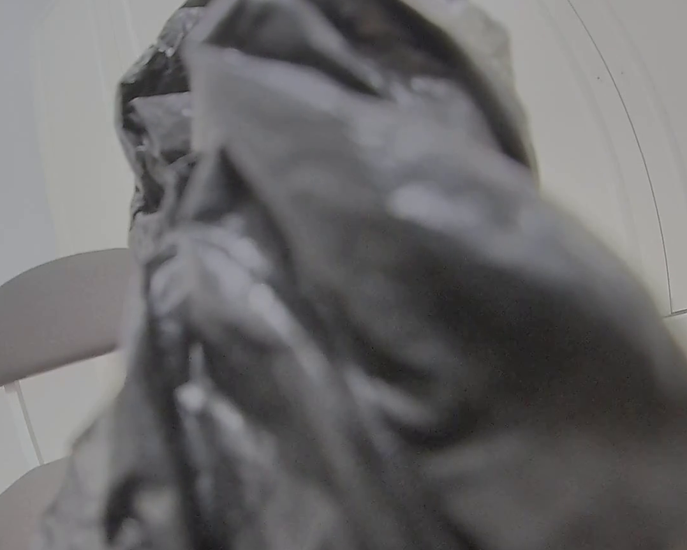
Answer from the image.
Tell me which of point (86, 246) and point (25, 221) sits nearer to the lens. Point (86, 246)
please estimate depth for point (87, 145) Roughly 0.669m
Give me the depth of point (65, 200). Roughly 0.701m
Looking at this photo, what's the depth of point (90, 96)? Roughly 0.664m
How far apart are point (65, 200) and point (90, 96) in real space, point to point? Roughly 0.283m
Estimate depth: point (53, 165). Roughly 0.715m
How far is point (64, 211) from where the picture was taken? Roughly 0.705m
